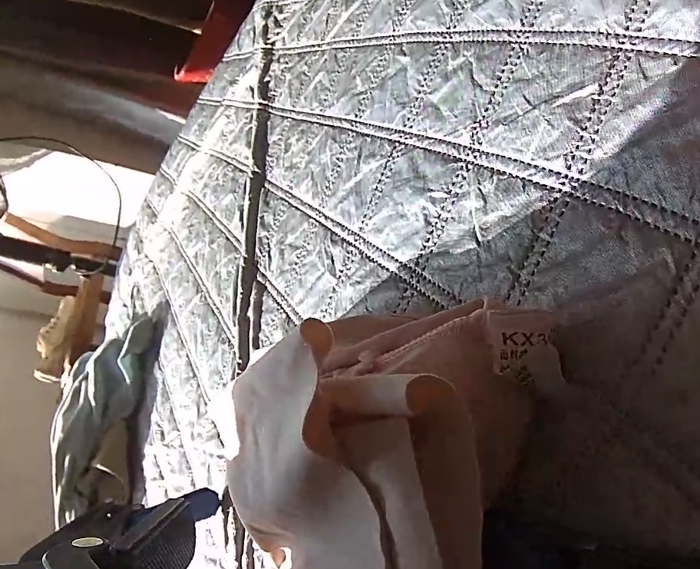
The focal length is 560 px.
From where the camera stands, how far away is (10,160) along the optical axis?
1.229m

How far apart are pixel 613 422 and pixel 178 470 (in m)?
0.356

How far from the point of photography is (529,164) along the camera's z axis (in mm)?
174

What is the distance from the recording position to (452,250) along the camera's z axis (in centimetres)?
19.5

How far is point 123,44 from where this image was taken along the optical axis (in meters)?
1.188

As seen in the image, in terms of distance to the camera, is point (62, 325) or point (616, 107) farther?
point (62, 325)

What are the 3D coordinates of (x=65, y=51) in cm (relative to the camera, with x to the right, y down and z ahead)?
(-64.8, -57.4, 115.1)

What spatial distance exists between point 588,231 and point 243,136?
0.356 meters

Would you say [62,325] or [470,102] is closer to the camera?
[470,102]

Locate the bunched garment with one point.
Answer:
(376, 483)

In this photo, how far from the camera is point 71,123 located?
1259 mm

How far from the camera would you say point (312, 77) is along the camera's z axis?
13.89 inches

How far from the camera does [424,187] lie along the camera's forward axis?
0.218m

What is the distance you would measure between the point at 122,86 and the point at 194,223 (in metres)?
0.887

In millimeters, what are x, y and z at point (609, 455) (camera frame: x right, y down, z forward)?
(63, 39, 123)

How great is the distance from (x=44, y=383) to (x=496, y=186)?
8.528ft

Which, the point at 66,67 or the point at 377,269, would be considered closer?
the point at 377,269

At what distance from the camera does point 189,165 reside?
1.914 feet
